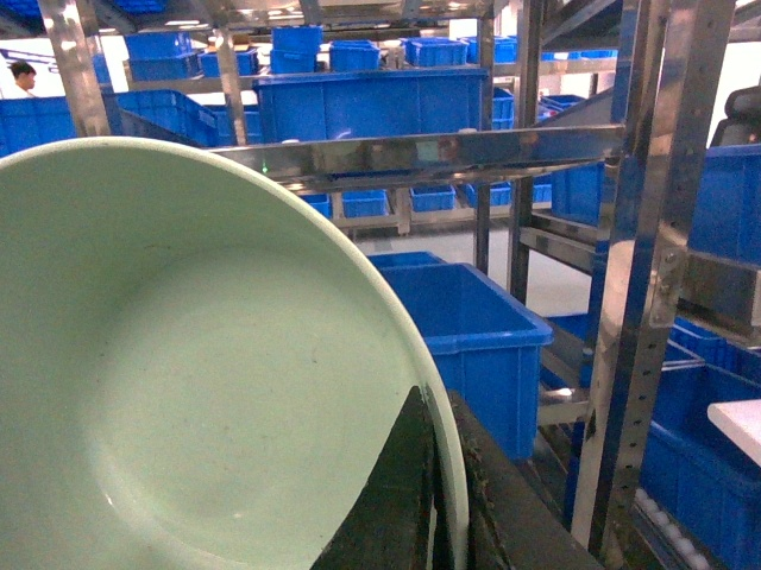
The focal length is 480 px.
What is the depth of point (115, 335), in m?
0.13
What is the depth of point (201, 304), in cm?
12.0
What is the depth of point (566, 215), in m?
1.36
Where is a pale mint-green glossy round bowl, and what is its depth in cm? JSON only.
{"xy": [212, 362], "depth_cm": 12.1}
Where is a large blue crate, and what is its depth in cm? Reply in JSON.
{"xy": [410, 101], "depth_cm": 98.0}
